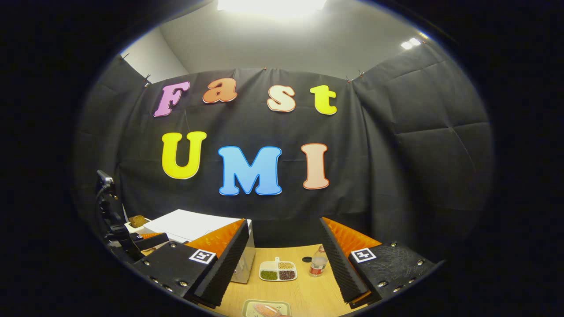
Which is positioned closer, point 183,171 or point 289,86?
point 183,171

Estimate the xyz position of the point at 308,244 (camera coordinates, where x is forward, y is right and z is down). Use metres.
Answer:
(0.730, 0.162, 0.593)

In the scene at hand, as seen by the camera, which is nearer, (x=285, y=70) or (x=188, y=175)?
(x=188, y=175)

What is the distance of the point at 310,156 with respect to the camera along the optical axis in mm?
772

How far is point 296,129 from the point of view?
2.529ft

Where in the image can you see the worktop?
(304,295)

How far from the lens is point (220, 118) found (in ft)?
2.297

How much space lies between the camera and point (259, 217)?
710 millimetres

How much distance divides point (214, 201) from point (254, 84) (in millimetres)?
827

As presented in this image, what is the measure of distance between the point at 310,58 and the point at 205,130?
187.5cm

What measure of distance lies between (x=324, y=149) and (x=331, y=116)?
25.3cm

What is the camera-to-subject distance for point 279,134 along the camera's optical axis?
756 millimetres

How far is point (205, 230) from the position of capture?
405 mm

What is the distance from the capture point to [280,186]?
2.436 ft

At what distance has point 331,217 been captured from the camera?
75.9cm

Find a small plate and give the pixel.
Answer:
(251,308)

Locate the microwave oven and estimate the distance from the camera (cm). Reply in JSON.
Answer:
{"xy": [194, 224], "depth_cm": 43.0}

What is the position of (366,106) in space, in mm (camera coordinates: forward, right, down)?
(726, 543, -406)

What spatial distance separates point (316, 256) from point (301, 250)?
0.274 m

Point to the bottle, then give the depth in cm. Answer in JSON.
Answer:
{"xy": [317, 262], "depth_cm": 35.5}
